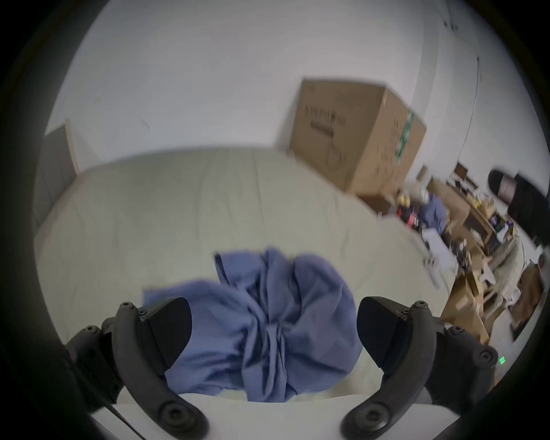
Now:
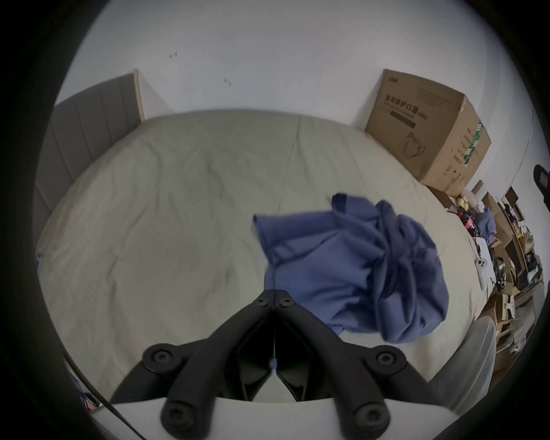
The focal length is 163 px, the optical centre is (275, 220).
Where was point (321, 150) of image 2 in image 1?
[224, 190]
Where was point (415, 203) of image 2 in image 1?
[332, 224]
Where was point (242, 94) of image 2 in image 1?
[161, 135]
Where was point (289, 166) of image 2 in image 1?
[183, 221]
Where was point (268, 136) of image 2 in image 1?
[173, 186]
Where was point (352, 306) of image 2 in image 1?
[225, 365]
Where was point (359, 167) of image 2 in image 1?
[263, 201]
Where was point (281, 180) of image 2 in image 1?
[172, 242]
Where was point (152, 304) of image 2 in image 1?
out of view
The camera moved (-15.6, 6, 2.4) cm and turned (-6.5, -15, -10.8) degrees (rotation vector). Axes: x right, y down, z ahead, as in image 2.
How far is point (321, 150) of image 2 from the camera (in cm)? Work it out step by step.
Same point in image 1: (224, 190)
Lens distortion: too large to triangulate
Depth ≈ 48.9 cm
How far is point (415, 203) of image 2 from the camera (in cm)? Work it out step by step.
Same point in image 1: (332, 224)
Lens distortion: too large to triangulate
Depth ≈ 39.6 cm
